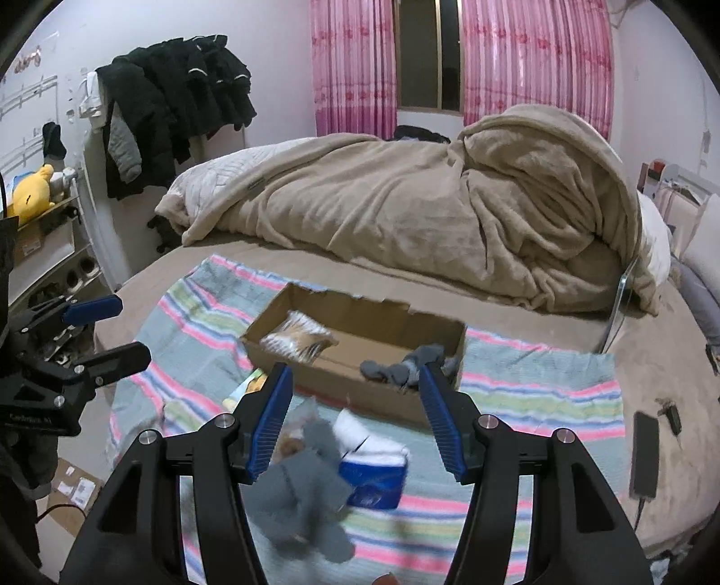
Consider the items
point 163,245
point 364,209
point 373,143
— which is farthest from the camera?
point 163,245

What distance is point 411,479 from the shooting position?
23.6 centimetres

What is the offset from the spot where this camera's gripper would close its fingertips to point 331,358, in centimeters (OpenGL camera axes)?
(-3.3, -5.0, -23.9)

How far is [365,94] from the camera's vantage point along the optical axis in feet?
7.468

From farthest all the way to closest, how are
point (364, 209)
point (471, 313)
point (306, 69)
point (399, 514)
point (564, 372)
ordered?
point (306, 69) > point (364, 209) > point (471, 313) > point (564, 372) > point (399, 514)

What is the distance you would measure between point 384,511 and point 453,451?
21.8cm

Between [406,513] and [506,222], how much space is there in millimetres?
484

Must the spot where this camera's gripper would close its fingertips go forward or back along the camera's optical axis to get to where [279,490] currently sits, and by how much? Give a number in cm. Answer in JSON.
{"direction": "forward", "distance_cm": 5.6}

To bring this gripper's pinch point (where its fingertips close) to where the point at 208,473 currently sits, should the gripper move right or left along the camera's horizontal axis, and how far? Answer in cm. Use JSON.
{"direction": "left", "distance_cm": 3.8}

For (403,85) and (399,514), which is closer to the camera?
(399,514)

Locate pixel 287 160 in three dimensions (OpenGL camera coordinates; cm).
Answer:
(-17.8, 35.2, -65.3)

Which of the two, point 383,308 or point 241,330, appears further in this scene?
point 241,330

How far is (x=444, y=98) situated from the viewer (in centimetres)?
217.0

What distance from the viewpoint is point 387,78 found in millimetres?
2128

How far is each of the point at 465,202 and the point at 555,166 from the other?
0.203 meters

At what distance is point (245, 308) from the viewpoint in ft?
1.554

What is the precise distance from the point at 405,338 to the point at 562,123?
0.469 meters

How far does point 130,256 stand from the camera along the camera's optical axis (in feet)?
4.433

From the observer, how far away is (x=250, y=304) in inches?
18.98

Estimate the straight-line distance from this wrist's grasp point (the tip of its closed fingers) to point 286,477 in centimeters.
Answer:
14.8

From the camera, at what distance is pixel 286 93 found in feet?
7.022

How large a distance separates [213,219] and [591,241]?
0.898 meters

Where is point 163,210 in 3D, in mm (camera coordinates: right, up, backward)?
(-557, 245, -638)

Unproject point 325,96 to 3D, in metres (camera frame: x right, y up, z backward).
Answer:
(-0.323, 2.132, -2.423)

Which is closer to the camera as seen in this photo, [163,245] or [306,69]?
[163,245]

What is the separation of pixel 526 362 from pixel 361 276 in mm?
359

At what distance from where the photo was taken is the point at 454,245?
491mm
